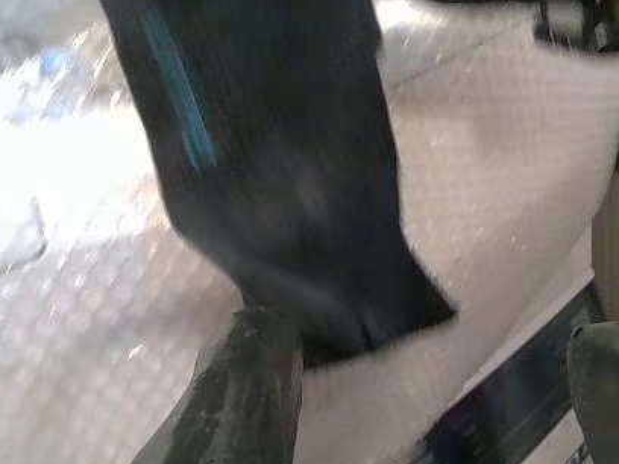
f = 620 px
Query: Pixel (530, 390) is how far from the camera? Reply in plain English.
Result: From the lens, pixel (530, 390) is about 17.8 inches away.
Query: Can you tell me whether pixel (204, 300) or pixel (545, 131) is closer to the camera? Reply in plain English.
Result: The nearer to the camera, of pixel (204, 300) and pixel (545, 131), is pixel (204, 300).
Query: please estimate depth for pixel (125, 264)
Reply in plain English.
Result: The picture puts pixel (125, 264) at a depth of 8.6 inches.
Query: What's the spatial distance between pixel (545, 131) and pixel (530, 390)? Reply in plain English.
Result: The distance from pixel (545, 131) to pixel (530, 390) is 8.8 inches.
Query: camera to pixel (26, 216) distance pls
Reply in plain English.
Result: From the lens, pixel (26, 216) is about 8.1 inches away.
Query: How far away from the viewer does pixel (46, 20) sit? Reply in plain English.
Result: From the viewpoint of this photo, pixel (46, 20) is 8.5 inches away.
Query: What is the distance between the camera and pixel (102, 112)? Reply in plain English.
Result: In camera coordinates, pixel (102, 112) has a depth of 8.6 inches.
